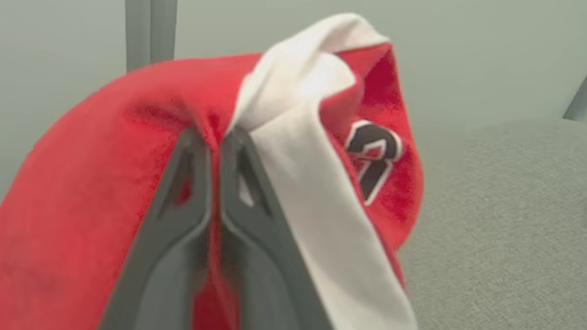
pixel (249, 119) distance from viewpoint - 10.1 cm.
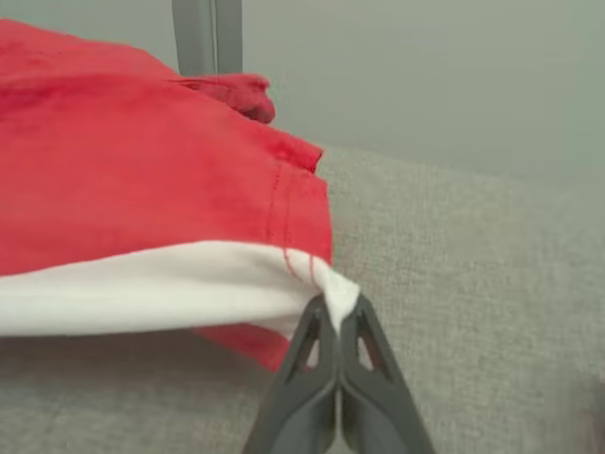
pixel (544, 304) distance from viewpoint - 17.7 cm.
